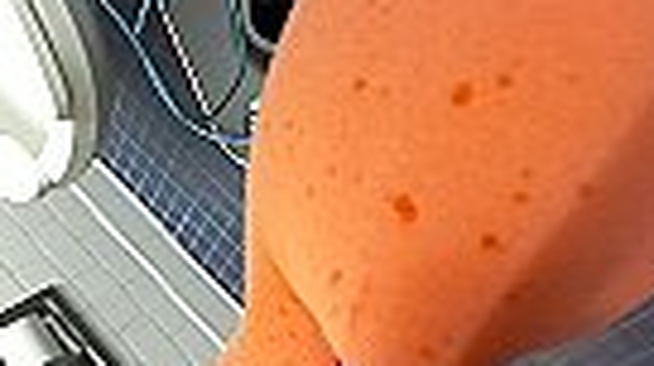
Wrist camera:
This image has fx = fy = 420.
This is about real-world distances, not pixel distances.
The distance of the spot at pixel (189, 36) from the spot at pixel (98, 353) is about 27.7 inches.
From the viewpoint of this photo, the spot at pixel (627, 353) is 26.7 inches away.
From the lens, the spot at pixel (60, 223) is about 37.8 inches away.
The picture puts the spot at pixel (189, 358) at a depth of 35.7 inches.
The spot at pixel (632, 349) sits 26.5 inches from the camera.
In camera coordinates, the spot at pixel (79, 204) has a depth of 39.7 inches.
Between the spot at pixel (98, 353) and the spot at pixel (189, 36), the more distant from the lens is the spot at pixel (98, 353).
